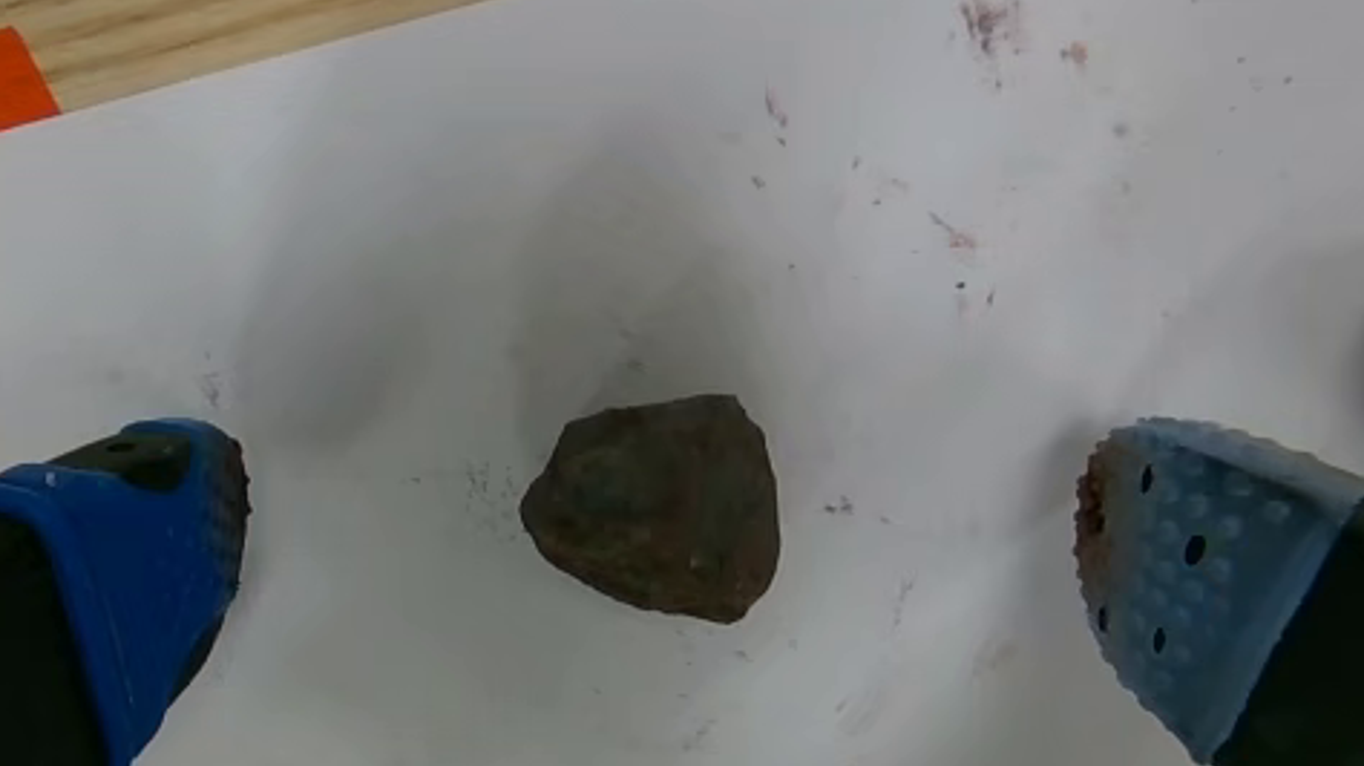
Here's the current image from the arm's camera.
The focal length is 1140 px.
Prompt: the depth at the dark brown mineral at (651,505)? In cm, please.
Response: About 10.4 cm from the camera.

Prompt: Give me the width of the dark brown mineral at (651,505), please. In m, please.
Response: Somewhere near 0.025 m.

